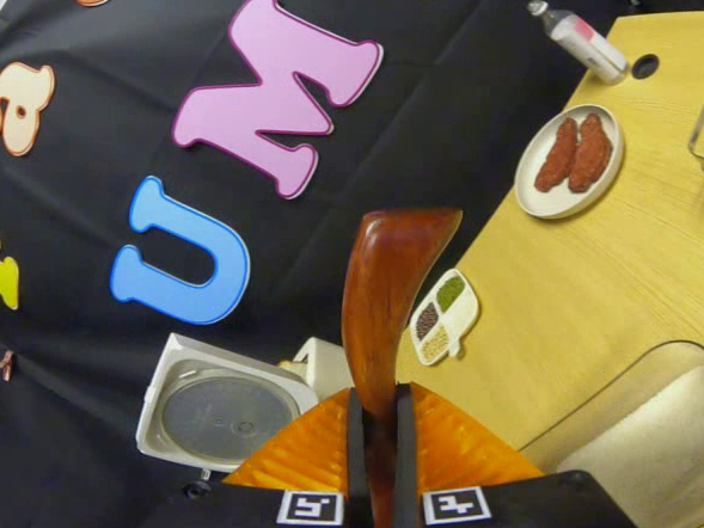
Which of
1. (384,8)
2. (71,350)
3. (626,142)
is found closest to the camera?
(626,142)

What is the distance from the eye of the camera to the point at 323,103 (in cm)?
63.7

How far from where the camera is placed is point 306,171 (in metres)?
0.694

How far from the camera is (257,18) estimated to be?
0.547 meters

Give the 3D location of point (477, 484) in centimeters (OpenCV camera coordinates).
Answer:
(2.8, 6.1, 7.3)

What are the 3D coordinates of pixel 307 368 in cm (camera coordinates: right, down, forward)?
(-8.1, 21.6, 66.3)

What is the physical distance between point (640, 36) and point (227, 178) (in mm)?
808

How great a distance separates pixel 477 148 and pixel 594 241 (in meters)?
0.371

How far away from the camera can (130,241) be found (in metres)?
0.726

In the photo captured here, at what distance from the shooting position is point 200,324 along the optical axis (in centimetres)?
80.4

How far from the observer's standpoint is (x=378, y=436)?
0.368ft

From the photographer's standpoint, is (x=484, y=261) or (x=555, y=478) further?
(x=484, y=261)

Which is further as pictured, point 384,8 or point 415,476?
point 384,8

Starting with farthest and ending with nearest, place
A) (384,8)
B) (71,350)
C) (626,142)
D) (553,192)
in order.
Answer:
1. (71,350)
2. (384,8)
3. (553,192)
4. (626,142)

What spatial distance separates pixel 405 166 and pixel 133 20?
2.205ft

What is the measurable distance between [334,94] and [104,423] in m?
1.088

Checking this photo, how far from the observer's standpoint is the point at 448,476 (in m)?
0.078

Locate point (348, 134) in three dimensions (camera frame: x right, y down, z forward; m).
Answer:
(-0.009, -0.270, 0.665)

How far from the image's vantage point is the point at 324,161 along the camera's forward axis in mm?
687

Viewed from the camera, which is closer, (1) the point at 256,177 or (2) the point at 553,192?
(2) the point at 553,192

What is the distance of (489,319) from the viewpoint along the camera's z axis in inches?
21.25

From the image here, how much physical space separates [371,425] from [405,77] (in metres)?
0.681

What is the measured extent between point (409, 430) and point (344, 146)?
65.0 cm
